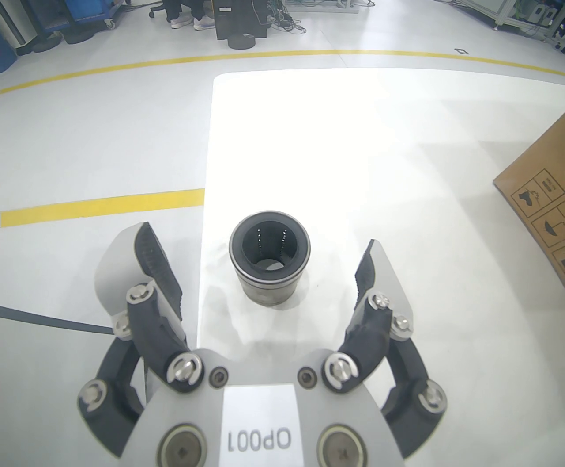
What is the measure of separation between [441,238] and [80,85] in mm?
2411

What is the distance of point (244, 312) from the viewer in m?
0.179

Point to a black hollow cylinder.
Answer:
(269, 263)

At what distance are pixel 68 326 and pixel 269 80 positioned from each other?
1.986ft

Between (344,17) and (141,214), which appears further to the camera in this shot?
(344,17)

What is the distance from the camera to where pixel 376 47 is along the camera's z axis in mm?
1934

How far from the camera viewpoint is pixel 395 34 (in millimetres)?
2140

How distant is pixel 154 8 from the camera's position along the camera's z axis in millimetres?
2392

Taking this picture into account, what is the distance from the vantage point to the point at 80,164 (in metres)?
1.097

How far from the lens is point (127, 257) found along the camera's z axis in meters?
0.086

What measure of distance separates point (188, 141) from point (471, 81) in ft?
3.966

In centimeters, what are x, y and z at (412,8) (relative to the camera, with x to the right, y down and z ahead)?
(212.3, -327.1, 275.6)

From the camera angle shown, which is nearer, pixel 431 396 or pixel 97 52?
pixel 431 396

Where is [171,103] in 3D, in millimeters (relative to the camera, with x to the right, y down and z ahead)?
(-657, -859, 1393)

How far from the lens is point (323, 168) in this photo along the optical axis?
10.35 inches

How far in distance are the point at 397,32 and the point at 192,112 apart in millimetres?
2561

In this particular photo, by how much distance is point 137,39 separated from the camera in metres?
1.993

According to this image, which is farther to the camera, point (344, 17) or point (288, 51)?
point (344, 17)
